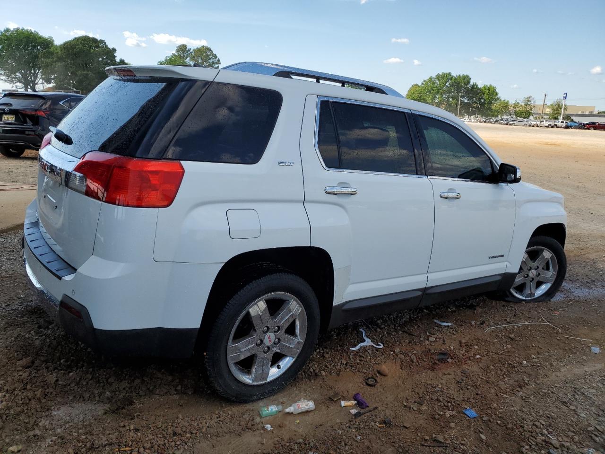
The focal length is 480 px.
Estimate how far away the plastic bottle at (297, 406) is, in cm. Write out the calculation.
Endpoints: (284, 410), (314, 403)
True size ≈ 18.5 cm
Size in the image = √((314 - 284)² + (410 - 403)²) = 31 px
Depth = focal length × true size / size in the image = 480 × 18.5 / 31 = 286.5 cm
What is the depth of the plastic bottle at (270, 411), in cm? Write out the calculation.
Endpoints: (259, 412), (282, 408)
True size ≈ 13.8 cm
Size in the image = √((282 - 259)² + (412 - 408)²) = 23 px
Depth = focal length × true size / size in the image = 480 × 13.8 / 23 = 288.0 cm
